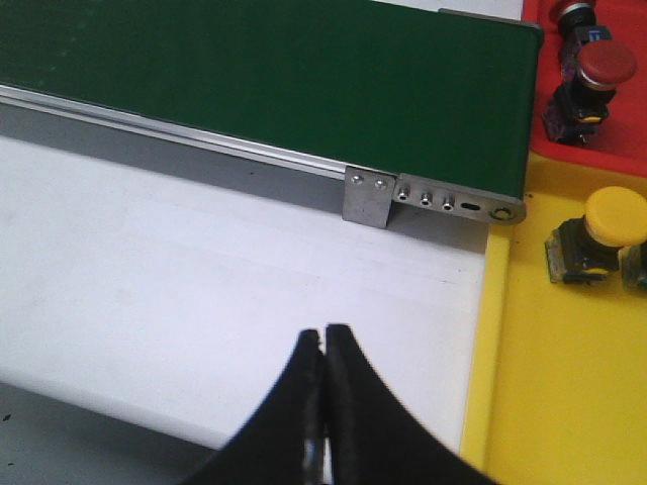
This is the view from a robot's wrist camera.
measured fingertip distance to the yellow button at (617, 209): 24 cm
L/R of the red-capped push button at (608, 65) w.r.t. gripper: right
fingertip-to-yellow-capped btn at (582, 248) lateral offset: 16 cm to the right
tool tip to the red-capped push button at (608, 65) along axis: 26 cm
jaw tips to the yellow-capped btn at (582, 248) forward along the tool axis: 19 cm
